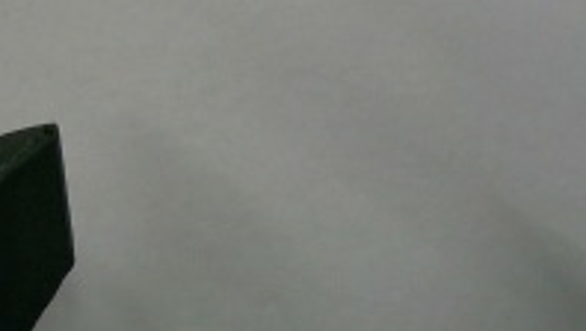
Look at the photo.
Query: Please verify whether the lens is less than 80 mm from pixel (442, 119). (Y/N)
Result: N
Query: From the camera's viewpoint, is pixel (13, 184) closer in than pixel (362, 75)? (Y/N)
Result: Y
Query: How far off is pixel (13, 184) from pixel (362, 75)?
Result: approximately 74 mm
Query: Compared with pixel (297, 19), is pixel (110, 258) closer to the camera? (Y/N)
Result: Y
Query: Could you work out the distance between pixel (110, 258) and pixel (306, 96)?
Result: approximately 47 mm
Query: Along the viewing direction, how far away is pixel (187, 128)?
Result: approximately 122 mm
